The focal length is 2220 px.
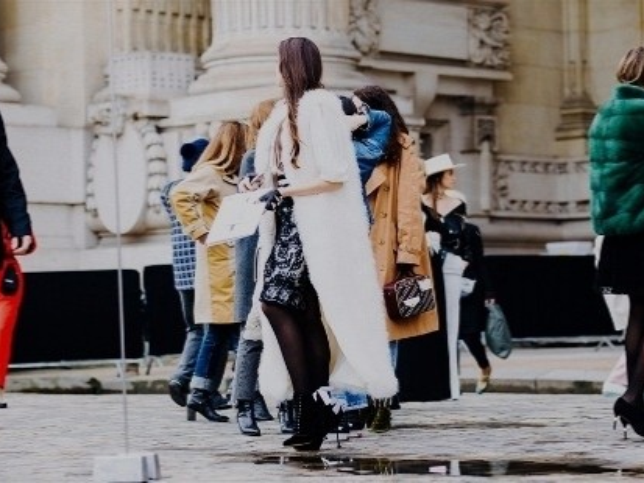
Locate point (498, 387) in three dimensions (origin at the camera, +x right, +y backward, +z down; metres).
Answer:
(1.28, -16.17, 1.06)

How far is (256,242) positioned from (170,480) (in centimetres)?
300

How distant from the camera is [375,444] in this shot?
10735 mm

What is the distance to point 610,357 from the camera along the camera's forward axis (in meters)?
19.6

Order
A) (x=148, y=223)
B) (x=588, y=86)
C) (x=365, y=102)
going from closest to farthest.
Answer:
(x=365, y=102), (x=148, y=223), (x=588, y=86)

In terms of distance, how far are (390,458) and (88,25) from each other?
1223 centimetres

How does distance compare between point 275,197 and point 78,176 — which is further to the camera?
point 78,176

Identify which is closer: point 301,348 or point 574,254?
point 301,348

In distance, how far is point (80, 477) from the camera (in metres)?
9.19

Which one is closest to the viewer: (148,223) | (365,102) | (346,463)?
(346,463)

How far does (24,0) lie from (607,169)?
41.8 feet

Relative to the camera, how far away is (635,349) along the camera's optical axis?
1030cm

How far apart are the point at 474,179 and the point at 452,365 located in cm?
1011

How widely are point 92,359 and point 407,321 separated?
7.68 m

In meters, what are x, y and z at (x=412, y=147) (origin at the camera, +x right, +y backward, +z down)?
(0.47, -11.59, -0.49)

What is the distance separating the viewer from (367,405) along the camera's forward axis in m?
11.5

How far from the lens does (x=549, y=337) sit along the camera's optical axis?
68.5 ft

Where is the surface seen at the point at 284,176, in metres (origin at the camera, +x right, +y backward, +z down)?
(-0.17, -10.35, -0.30)

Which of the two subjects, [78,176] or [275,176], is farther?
[78,176]

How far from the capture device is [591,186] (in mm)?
10353

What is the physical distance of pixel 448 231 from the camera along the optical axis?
14.3 metres

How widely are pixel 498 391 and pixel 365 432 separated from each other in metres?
4.59

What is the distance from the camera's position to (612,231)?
1022cm
